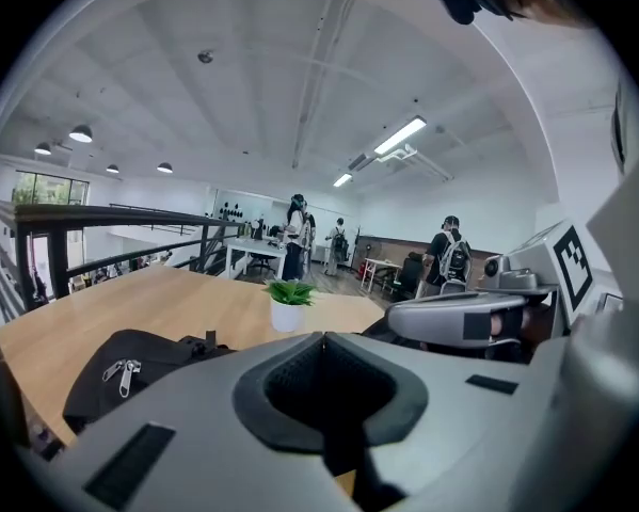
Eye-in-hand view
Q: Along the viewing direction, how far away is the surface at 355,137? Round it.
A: 3.0 m.
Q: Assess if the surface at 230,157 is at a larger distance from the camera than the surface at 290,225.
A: Yes.
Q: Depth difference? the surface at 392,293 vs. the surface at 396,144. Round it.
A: 1.4 m.
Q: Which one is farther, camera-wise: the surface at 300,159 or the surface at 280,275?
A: The surface at 300,159.
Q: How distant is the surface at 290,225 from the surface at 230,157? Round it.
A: 4.6 m.
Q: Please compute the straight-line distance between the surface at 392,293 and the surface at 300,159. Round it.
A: 4.6 m.
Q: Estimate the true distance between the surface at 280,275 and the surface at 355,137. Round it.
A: 3.3 m.
